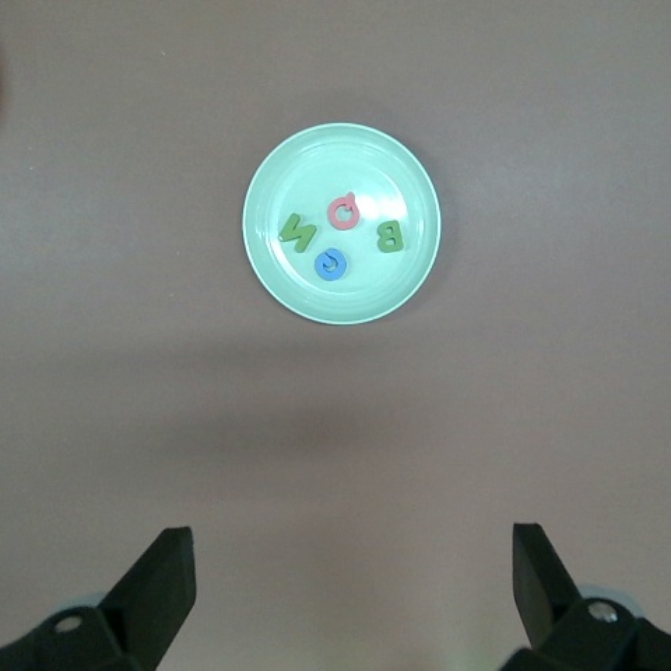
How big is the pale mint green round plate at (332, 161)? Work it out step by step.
True size ≈ 19.7 cm
Opposite edges: (341, 123), (341, 323)
Size in pixels = 323 - 123 = 200 px
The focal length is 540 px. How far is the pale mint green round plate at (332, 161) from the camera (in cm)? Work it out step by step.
Depth = focal length × true size / size in pixels = 540 × 19.7 / 200 = 53.2 cm
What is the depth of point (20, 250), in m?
0.573
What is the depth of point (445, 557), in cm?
61.1
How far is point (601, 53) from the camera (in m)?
0.532
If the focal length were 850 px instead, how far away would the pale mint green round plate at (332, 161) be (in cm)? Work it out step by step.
Depth = focal length × true size / size in pixels = 850 × 19.7 / 200 = 83.7 cm
